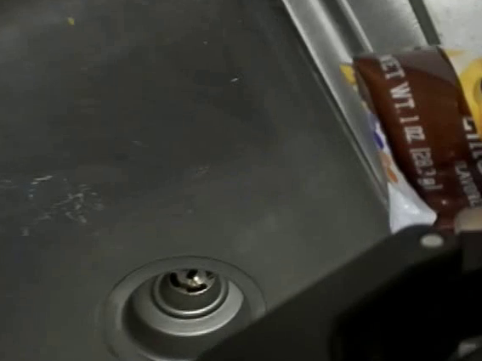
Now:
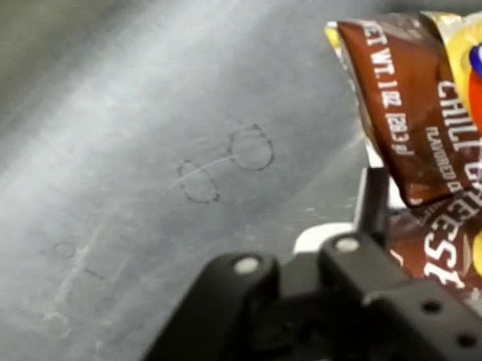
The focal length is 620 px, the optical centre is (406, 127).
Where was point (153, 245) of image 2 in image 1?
out of view
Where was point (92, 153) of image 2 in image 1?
out of view
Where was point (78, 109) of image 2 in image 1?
out of view
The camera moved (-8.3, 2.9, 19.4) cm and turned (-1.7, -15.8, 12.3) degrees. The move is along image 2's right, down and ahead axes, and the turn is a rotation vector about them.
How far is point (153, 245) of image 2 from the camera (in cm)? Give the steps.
Match in image 1: out of view, so can't triangulate
Depth ~ 22.6 cm
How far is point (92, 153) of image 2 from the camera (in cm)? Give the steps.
Match in image 1: out of view, so can't triangulate
Depth ~ 20.8 cm
